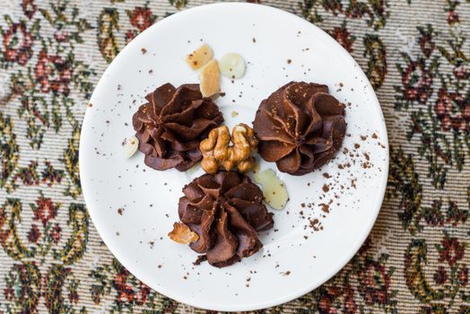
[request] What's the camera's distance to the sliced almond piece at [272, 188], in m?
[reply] 0.336
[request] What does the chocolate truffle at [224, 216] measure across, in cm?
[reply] 4.1
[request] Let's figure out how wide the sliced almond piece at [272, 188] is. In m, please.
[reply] 0.011
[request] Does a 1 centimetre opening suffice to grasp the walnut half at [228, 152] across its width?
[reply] Nope
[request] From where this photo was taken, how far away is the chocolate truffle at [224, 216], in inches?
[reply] 12.6
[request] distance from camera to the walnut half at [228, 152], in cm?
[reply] 32.6
